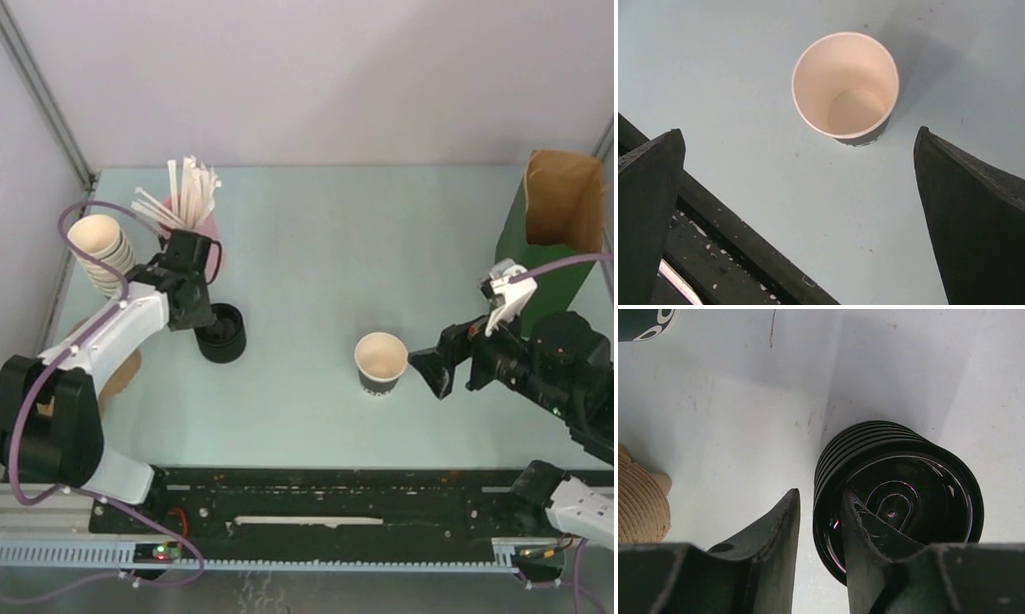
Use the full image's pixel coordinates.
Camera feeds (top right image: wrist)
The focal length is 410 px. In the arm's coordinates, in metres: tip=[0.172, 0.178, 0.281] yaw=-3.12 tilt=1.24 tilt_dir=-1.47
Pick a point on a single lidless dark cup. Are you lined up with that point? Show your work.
Single lidless dark cup: at (844, 86)
Going straight down, the gripper lands at: (867, 201)
Gap right in the image ~ -0.015 m
Gap up in the image ~ 0.112 m
Image right, in the arm's axes = (cos(yaw), sin(yaw)) = (cos(-3.12), sin(-3.12)) = (-1.000, -0.022)
Image up, in the arm's axes = (-sin(yaw), cos(yaw)) = (0.022, -1.000)
Move = gap right * image right + gap up * image up = -0.015 * (-1.000, -0.022) + 0.112 * (0.022, -1.000) = (0.017, -0.112) m
New position = tip + move = (0.172, 0.178) + (0.017, -0.112) = (0.189, 0.066) m
Length of the move = sqrt(0.017**2 + (-0.112)**2) = 0.113 m
Lined up (within 0.02 m)? 0.113 >= 0.02, so no
